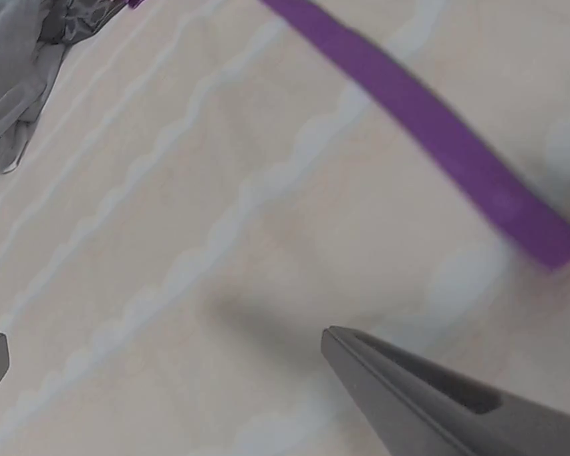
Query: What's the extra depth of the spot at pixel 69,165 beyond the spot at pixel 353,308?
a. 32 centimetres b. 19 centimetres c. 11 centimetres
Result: c.
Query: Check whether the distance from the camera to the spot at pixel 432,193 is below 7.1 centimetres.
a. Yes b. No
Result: b.
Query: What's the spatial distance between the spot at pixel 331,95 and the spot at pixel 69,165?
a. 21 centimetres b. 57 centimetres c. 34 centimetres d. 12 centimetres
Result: a.
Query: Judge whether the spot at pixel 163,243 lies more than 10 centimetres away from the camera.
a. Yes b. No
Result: a.
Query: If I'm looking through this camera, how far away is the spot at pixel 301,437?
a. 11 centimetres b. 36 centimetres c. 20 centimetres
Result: a.
